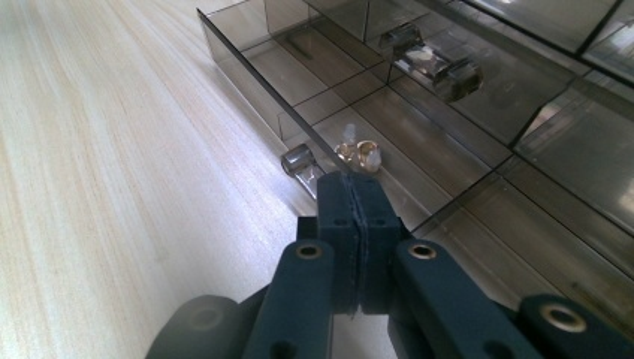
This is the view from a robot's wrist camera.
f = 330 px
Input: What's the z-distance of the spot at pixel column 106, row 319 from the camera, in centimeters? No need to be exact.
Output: ~11 cm
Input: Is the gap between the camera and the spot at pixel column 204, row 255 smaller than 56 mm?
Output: no
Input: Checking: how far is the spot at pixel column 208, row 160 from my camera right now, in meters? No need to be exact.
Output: ~0.15 m
